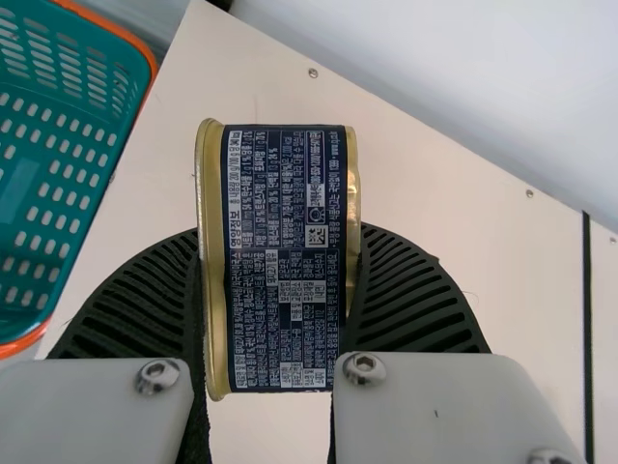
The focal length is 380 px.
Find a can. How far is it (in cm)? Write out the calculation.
Pixel: (277, 188)
Opposite edges: (274, 126), (288, 391)
Size in pixels = sqrt((288 - 274)^2 + (391 - 126)^2) = 265 px
Real size ≈ 8.1 cm
Depth = focal length * real size / size in pixels = 380 * 8.1 / 265 = 11.6 cm
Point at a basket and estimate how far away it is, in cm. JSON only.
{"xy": [75, 74], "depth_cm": 49.2}
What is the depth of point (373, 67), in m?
0.554
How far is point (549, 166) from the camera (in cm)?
68.0
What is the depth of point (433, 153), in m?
0.606
